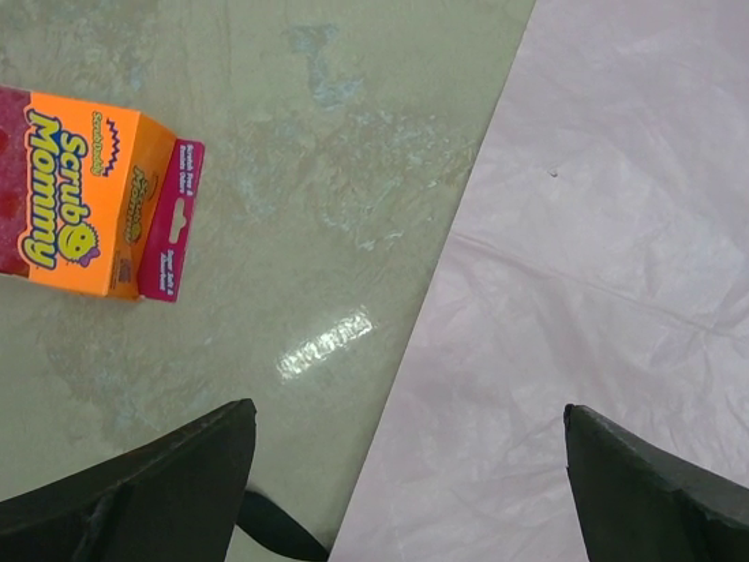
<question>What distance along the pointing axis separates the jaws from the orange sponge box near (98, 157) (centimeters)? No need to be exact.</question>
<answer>Approx. 18 centimeters</answer>
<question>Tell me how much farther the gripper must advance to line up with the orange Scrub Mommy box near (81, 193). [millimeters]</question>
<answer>Approx. 165 millimeters</answer>
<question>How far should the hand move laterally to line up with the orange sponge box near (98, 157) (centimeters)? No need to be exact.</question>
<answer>Left: 17 centimeters</answer>
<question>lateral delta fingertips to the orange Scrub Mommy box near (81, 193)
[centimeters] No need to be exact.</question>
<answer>Left: 18 centimeters</answer>
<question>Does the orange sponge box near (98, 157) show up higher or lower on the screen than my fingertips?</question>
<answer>Higher</answer>
